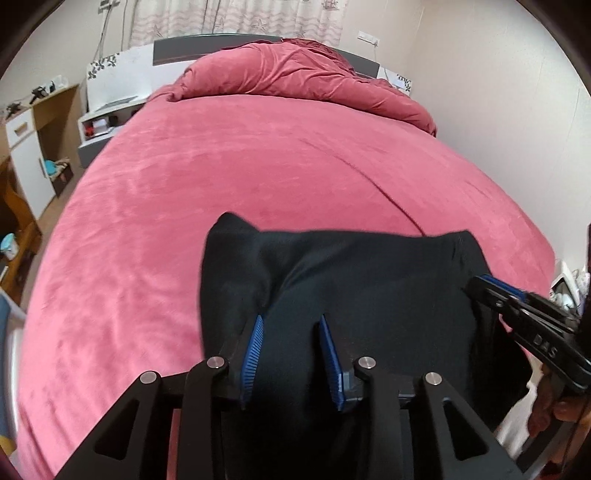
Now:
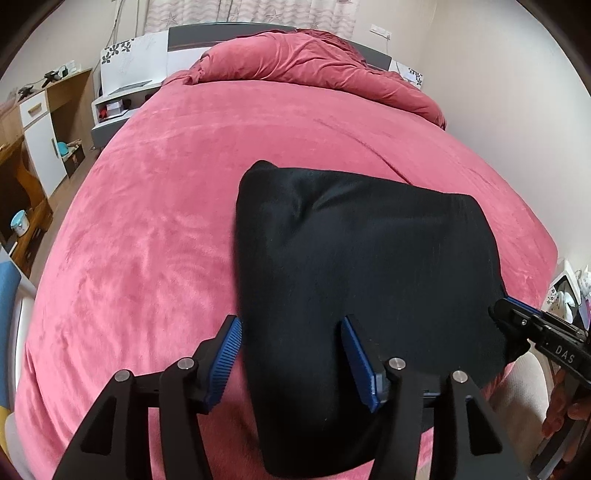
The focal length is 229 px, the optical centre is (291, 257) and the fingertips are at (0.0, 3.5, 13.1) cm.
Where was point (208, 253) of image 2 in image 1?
[177, 321]
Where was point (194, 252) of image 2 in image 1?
[162, 319]
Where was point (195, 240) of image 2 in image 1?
[163, 305]
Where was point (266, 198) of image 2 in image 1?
[231, 275]
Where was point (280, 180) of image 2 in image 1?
[248, 250]
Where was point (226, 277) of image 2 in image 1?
[197, 350]
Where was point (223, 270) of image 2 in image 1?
[194, 342]
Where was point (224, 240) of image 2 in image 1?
[192, 305]
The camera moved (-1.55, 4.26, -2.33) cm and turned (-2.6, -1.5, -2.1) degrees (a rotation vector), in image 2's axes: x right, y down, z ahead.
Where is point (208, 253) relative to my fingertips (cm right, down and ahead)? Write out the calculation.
In image 1: (177, 321)
Lens distortion: too large to triangulate
Depth ≈ 17.3 cm
Right of the camera ≈ -6.5 cm
Down from the camera ≈ -0.3 cm
From the fingertips = (right, down, depth) − fingertips = (-6.5, -0.3, 17.3) − (0.0, 3.5, 13.1) = (-6.5, -3.8, 4.2) cm
Between the fingers? no
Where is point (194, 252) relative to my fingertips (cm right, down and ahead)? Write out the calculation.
In image 1: (162, 319)
Lens distortion: too large to triangulate
Depth ≈ 17.3 cm
Right of the camera ≈ -7.9 cm
Down from the camera ≈ -0.4 cm
From the fingertips = (right, down, depth) − fingertips = (-7.9, -0.4, 17.3) − (0.0, 3.5, 13.1) = (-7.9, -3.9, 4.2) cm
Between the fingers? no
